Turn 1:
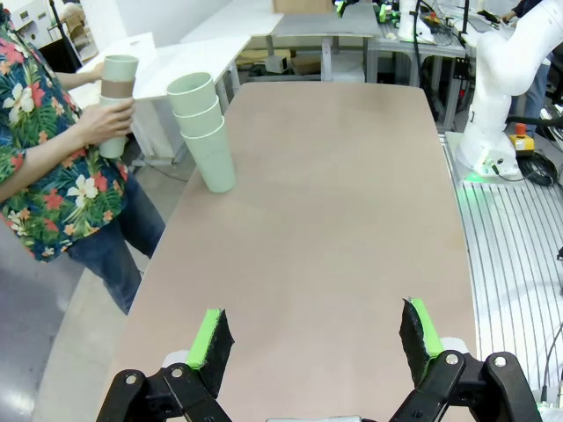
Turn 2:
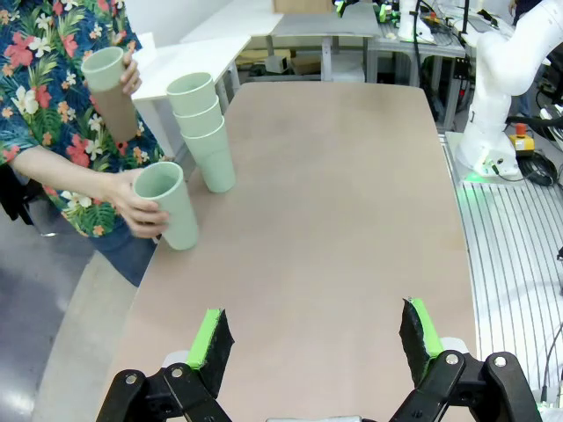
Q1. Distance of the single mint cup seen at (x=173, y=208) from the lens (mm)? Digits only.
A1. 499

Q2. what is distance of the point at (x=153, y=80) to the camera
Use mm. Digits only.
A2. 1234

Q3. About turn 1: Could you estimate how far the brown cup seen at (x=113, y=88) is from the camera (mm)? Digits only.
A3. 534

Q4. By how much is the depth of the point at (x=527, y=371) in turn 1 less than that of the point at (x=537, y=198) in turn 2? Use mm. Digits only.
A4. 287

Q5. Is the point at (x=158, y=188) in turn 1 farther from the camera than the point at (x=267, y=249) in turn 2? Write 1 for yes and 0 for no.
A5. 1

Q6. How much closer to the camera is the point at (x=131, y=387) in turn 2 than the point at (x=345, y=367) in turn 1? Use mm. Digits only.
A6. 355

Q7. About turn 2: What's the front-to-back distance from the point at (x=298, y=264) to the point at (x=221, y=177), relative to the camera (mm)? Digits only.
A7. 108

